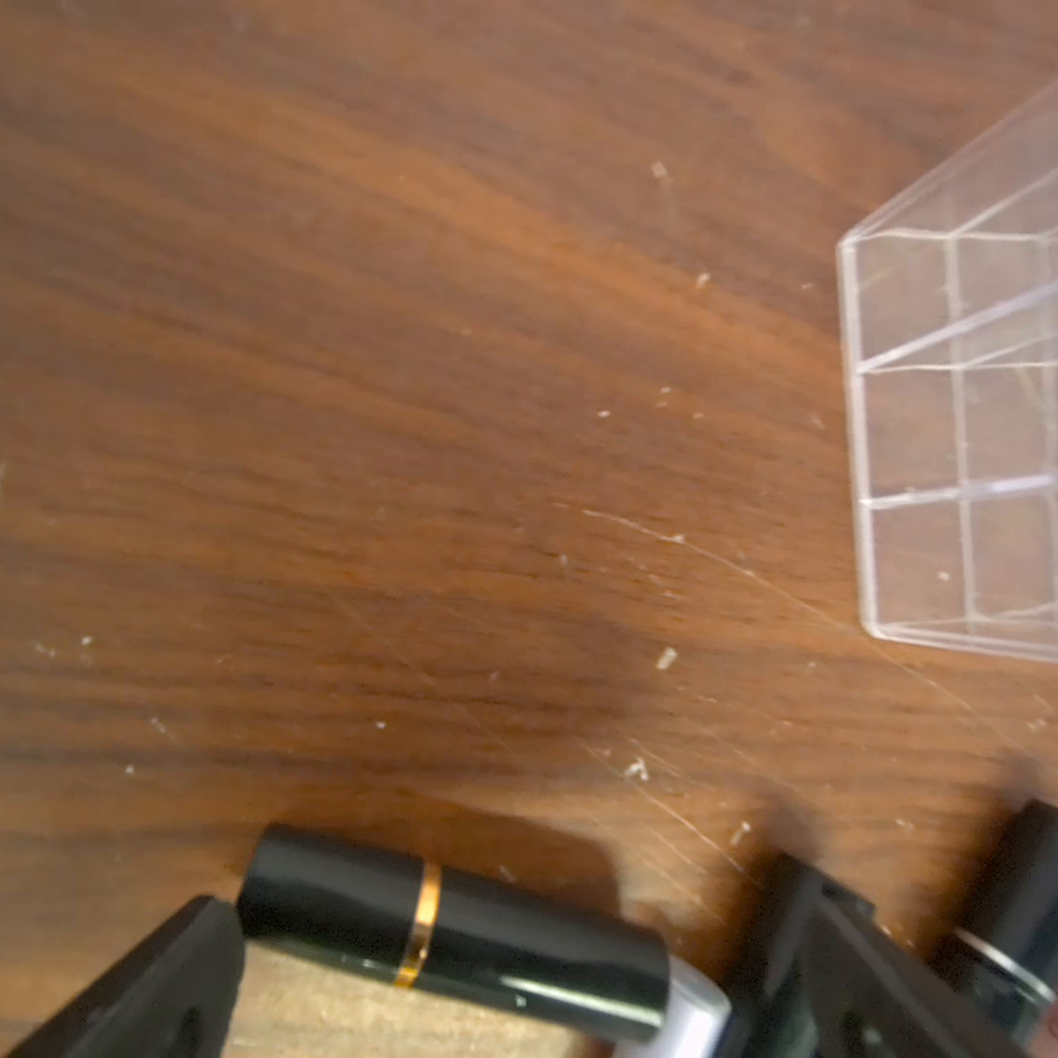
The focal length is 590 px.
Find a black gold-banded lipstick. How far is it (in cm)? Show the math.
Position in the image: (362, 909)
Edges: (244, 881), (668, 987)
Span in the image = √((668 - 244)² + (987 - 881)²) = 437 px
True span ≈ 8.1 cm
Distance from the camera = focal length · true span / span in the image = 590 · 8.1 / 437 = 10.9 cm
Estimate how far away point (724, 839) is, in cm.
13.7
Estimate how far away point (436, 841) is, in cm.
12.2
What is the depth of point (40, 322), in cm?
10.5
